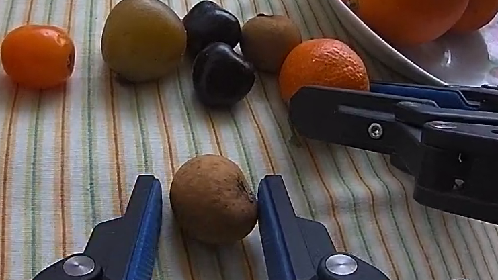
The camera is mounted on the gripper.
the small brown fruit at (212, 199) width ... 2.3 cm.
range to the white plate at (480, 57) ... 23.0 cm.
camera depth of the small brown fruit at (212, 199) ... 11.2 cm.
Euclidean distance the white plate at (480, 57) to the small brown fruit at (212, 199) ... 21.9 cm.
